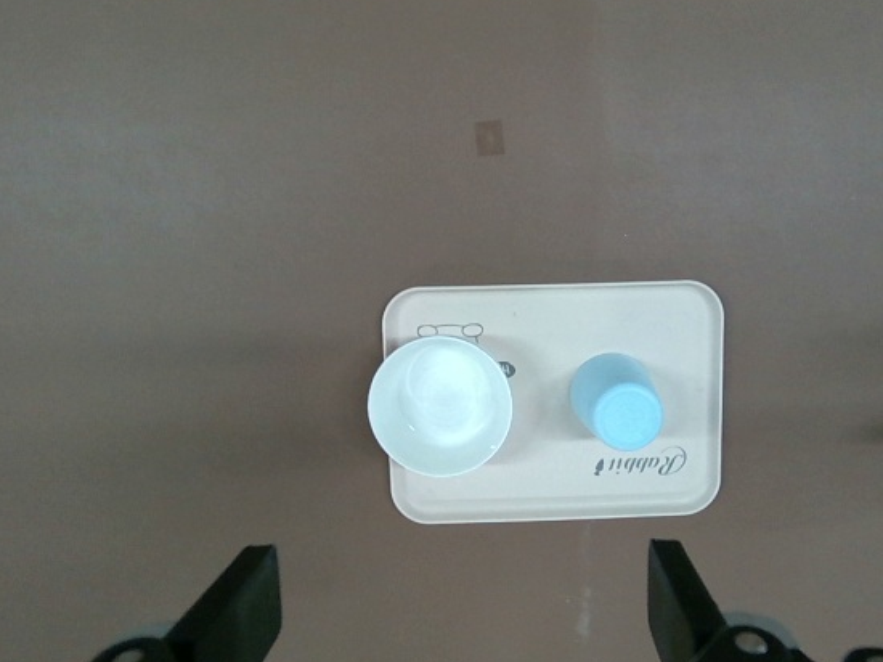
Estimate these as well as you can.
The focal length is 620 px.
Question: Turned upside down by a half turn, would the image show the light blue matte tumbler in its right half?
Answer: no

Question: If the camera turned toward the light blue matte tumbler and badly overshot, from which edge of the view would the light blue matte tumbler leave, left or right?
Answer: left

